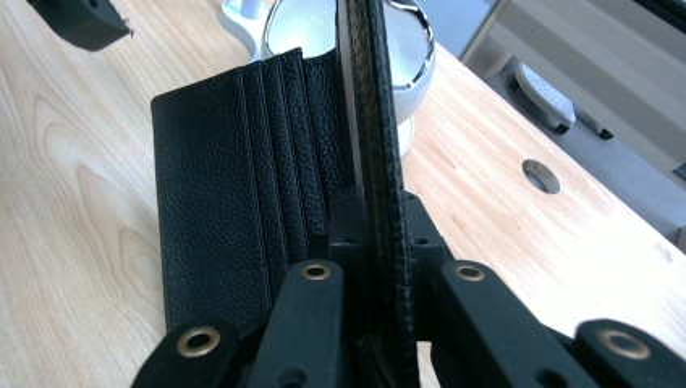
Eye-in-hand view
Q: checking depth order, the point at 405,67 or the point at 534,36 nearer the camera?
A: point at 405,67
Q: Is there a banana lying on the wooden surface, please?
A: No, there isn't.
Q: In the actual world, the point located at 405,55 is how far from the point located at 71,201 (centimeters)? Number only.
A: 23.8
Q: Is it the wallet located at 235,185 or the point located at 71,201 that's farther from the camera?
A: point located at 71,201
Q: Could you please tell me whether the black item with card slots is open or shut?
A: It's open.
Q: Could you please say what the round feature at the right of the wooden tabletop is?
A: A hole in the tabletop.
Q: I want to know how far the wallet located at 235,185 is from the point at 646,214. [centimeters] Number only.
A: 190.7
